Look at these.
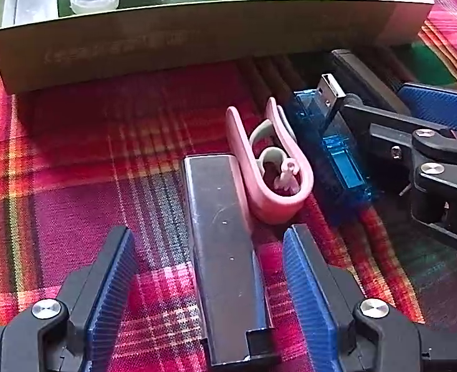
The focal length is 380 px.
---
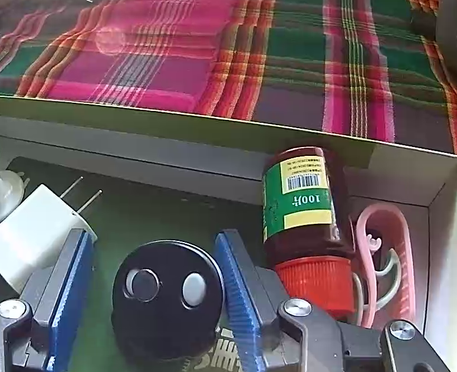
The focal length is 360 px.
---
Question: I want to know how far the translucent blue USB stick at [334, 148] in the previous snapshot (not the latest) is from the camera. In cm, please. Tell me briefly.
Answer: Maybe 13.9cm.

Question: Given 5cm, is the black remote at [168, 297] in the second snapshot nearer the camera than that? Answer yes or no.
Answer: No

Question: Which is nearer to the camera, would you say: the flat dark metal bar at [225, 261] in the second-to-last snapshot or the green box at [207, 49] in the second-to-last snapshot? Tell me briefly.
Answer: The closer one is the flat dark metal bar.

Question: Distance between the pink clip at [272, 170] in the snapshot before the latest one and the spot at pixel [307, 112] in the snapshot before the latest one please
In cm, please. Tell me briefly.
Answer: Around 2.7cm, point to point.

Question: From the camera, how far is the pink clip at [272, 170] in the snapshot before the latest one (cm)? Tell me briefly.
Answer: Looks like 14.7cm.

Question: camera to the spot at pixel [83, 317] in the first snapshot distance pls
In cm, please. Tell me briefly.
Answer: Roughly 7.7cm.

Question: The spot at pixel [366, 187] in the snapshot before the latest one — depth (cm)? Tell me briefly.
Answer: It's about 13.3cm away.

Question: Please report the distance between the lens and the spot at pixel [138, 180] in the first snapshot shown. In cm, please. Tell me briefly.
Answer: I'd estimate 14.2cm.

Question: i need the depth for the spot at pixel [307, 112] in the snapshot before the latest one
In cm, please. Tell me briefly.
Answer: That's 14.7cm.

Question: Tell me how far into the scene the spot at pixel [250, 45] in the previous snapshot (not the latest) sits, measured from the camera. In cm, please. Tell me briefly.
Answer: The spot at pixel [250, 45] in the previous snapshot (not the latest) sits about 17.5cm away.

